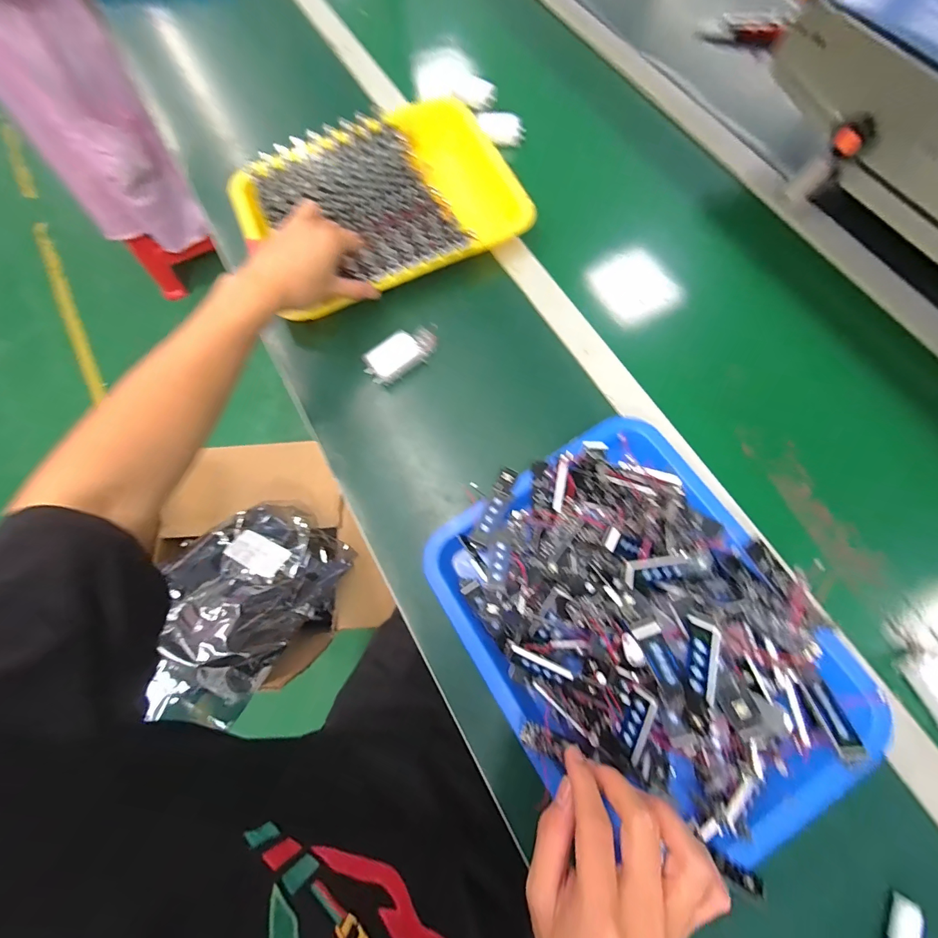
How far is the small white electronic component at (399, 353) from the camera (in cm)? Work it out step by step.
Edges: (370, 375), (432, 332)
Physical span ≈ 8.6 cm
Span in the image = √((432 - 370)² + (375 - 332)²) = 75 px
Focal length ≈ 410 px
Distance from the camera = focal length · physical span / span in the image = 410 · 8.6 / 75 = 47.0 cm
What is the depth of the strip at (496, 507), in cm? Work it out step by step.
Edges: (514, 472), (478, 547)
Physical span ≈ 7.8 cm
Span in the image = √((514 - 478)² + (547 - 472)²) = 83 px
Distance from the camera = focal length · physical span / span in the image = 410 · 7.8 / 83 = 38.5 cm
